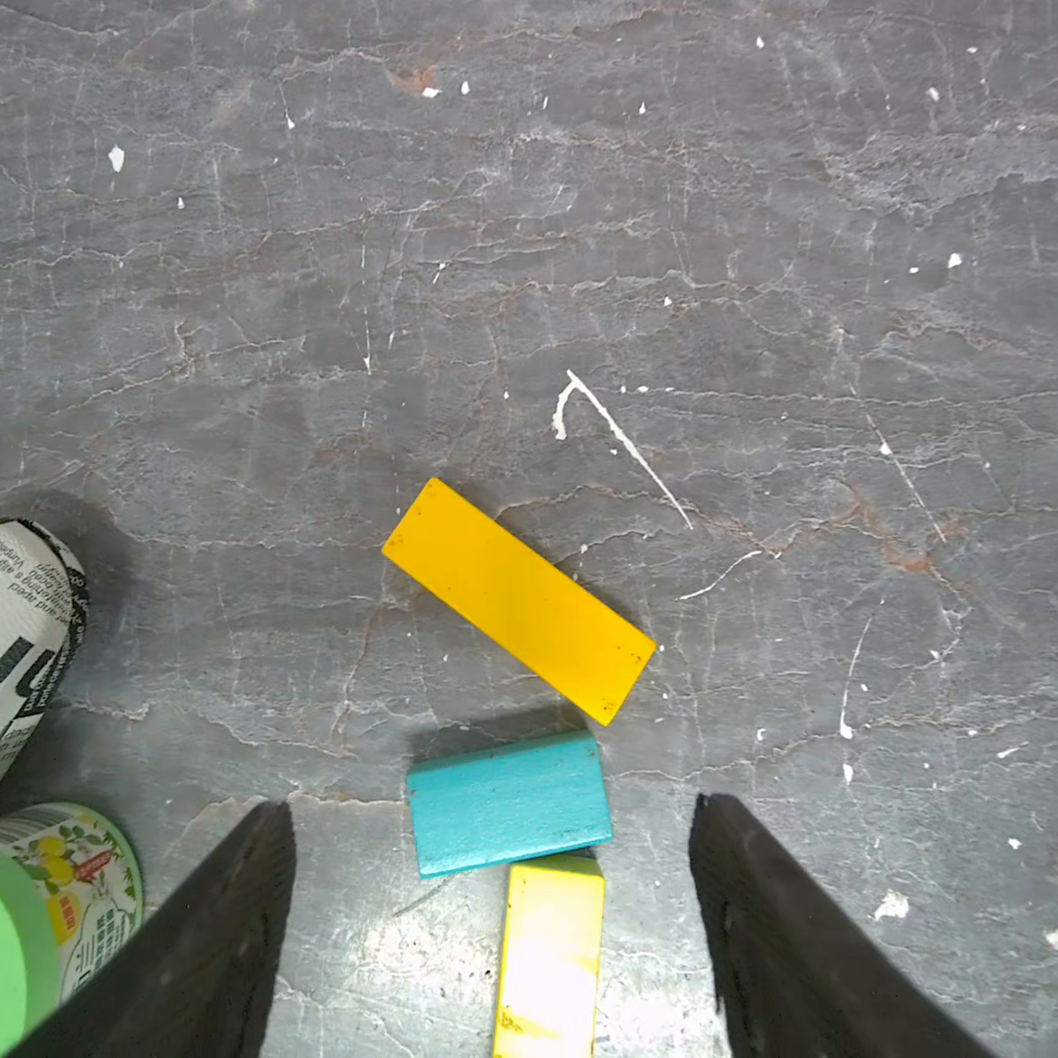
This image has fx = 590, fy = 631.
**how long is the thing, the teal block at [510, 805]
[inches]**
Around 2.4 in long.

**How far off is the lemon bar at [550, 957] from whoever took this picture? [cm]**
Roughly 17.8 cm from the viewpoint.

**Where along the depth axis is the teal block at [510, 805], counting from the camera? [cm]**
Approximately 18.5 cm.

